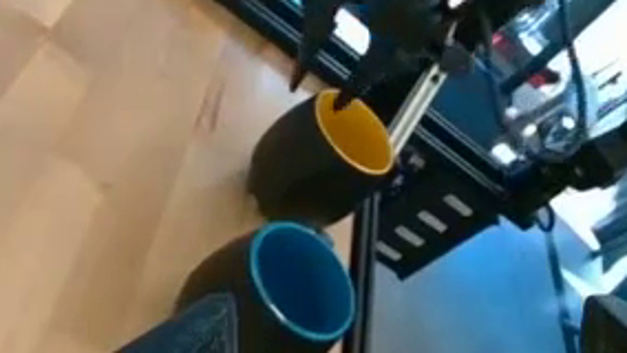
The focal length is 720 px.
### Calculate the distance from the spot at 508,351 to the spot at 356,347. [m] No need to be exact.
1.86 meters

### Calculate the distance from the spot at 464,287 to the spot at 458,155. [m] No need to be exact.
1.54 meters

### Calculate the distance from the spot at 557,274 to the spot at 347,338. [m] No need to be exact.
2.48 meters

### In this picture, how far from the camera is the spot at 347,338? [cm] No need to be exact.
64 centimeters

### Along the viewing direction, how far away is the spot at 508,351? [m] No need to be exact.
2.33 meters

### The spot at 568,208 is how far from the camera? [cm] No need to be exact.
338 centimeters

